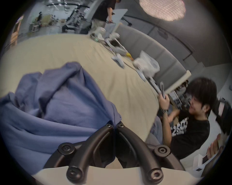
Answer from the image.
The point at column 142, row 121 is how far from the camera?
I'd estimate 9.1 in.

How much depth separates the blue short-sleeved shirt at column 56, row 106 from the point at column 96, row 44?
Roughly 16.6 in.

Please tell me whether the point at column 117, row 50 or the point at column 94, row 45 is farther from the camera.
Looks like the point at column 117, row 50.

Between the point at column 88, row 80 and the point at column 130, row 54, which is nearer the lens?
The point at column 88, row 80 is in front.

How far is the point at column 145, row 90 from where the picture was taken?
The camera is 15.3 in from the point at column 145, row 90.

